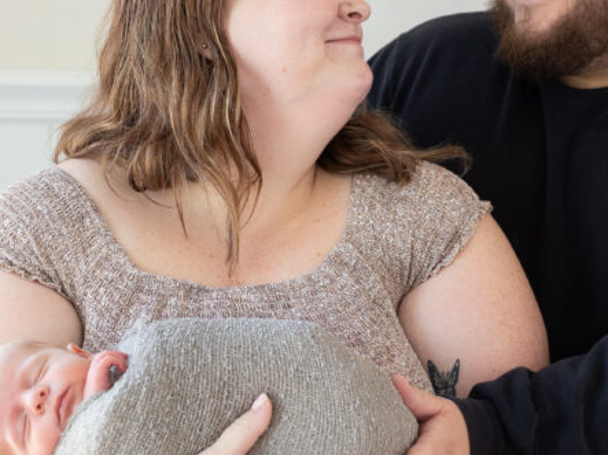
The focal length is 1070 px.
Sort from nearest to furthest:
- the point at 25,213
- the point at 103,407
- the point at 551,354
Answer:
the point at 103,407 → the point at 25,213 → the point at 551,354

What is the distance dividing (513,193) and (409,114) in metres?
0.25

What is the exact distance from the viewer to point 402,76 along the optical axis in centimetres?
192

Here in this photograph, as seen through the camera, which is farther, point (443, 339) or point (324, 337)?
point (443, 339)

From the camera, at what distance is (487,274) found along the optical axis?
1.49 m

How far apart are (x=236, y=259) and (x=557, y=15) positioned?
2.31 feet

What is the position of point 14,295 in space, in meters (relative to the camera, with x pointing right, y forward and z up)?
(-0.34, 1.31, -0.08)

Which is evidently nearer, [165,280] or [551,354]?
[165,280]

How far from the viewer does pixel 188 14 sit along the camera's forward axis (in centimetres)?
143

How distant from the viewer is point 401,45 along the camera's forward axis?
76.9 inches

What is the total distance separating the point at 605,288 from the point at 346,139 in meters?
0.48

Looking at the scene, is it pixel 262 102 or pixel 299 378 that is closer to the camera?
pixel 299 378

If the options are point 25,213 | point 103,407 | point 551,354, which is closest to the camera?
point 103,407

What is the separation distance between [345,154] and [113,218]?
36 centimetres

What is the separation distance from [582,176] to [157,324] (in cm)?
81

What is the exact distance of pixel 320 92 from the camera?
144 cm

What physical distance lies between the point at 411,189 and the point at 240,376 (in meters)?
0.47

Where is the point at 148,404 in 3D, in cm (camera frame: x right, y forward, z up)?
(-16, 113, -18)

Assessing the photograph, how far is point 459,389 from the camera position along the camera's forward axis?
146 cm

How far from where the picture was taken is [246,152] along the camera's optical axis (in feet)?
4.78

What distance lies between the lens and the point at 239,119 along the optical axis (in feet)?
4.73

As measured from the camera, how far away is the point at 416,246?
1481 millimetres

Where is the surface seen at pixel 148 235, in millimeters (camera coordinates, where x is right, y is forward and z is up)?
(-199, 1412, -9)
